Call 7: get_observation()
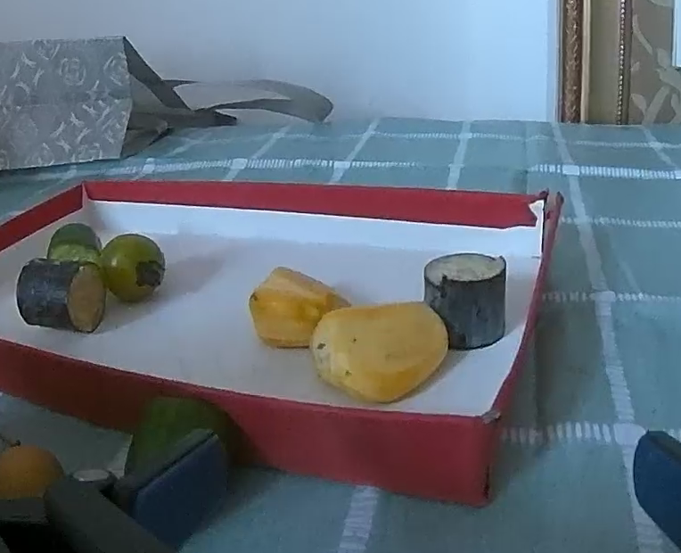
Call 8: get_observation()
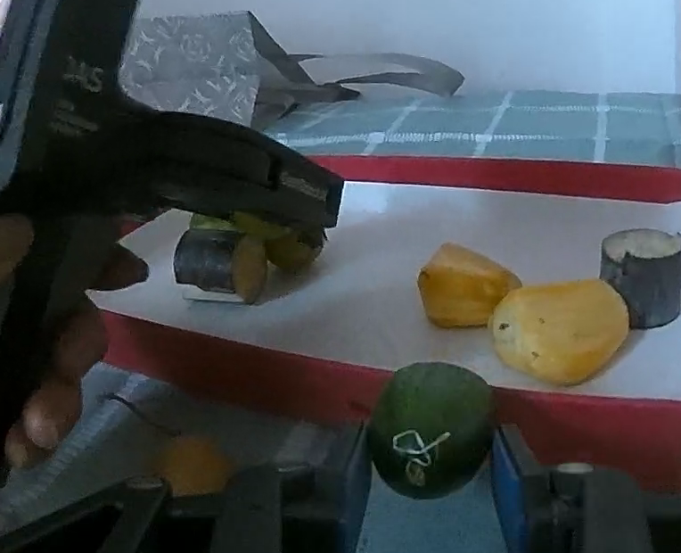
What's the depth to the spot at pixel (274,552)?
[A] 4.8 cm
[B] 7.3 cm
B
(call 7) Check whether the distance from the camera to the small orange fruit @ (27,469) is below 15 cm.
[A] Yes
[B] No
B
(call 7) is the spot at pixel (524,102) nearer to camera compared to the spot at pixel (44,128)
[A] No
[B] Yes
A
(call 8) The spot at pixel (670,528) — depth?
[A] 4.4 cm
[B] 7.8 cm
B
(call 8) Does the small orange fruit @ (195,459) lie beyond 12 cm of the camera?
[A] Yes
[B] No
A
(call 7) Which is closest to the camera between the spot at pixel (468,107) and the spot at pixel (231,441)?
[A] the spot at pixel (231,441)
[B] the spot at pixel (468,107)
A
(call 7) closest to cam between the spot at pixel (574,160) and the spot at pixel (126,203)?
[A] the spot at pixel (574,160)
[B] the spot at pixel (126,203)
B
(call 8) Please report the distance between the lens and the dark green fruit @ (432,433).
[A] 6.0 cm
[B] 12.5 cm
B
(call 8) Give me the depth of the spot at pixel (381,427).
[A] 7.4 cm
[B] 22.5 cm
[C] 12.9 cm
C
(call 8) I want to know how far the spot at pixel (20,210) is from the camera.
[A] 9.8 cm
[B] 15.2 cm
B
